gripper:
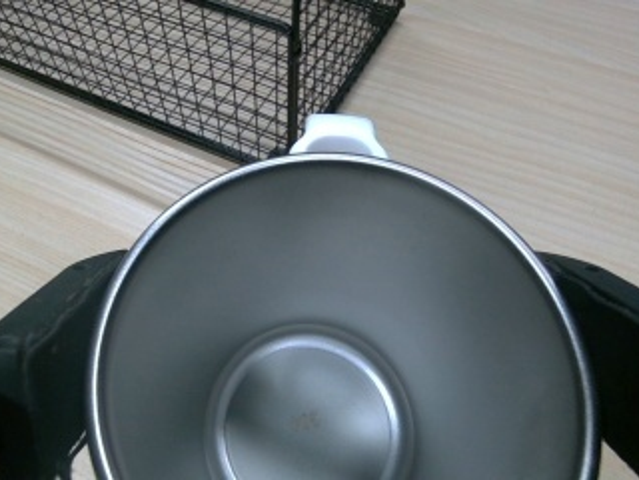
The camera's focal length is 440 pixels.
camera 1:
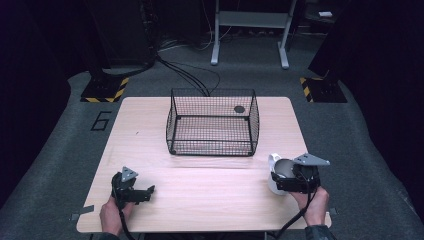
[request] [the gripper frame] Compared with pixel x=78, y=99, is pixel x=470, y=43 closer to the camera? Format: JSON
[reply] {"answer": false}
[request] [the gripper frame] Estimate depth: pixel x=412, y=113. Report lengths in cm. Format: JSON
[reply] {"answer_cm": 30.5}
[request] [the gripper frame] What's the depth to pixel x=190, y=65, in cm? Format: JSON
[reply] {"answer_cm": 30.8}
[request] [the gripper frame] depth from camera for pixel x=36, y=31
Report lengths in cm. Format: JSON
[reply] {"answer_cm": 32.7}
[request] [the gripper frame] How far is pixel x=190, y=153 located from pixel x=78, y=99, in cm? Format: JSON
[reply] {"answer_cm": 9.9}
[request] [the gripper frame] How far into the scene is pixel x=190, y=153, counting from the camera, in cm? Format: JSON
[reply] {"answer_cm": 27.2}
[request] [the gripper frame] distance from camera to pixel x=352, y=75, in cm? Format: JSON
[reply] {"answer_cm": 31.5}
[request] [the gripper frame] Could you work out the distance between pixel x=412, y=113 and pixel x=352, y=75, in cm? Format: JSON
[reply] {"answer_cm": 5.2}
